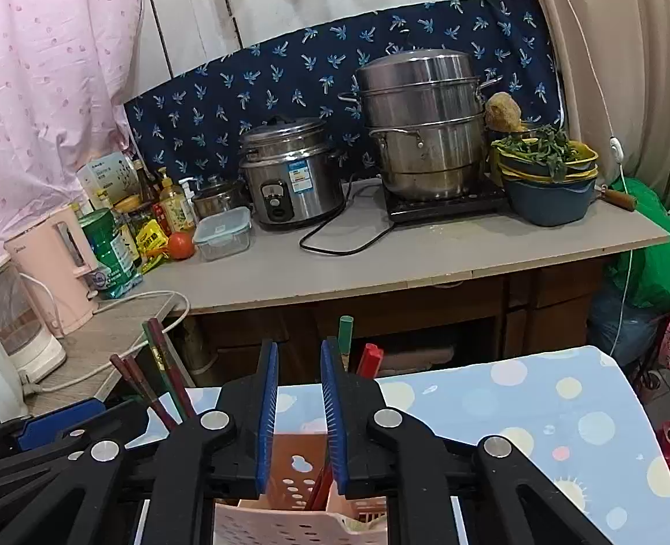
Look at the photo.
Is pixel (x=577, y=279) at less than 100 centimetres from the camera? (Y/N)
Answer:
Y.
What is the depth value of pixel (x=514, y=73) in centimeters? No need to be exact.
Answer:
Looks like 84 centimetres.
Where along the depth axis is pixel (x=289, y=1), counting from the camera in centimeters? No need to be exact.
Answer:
I'd estimate 93 centimetres.
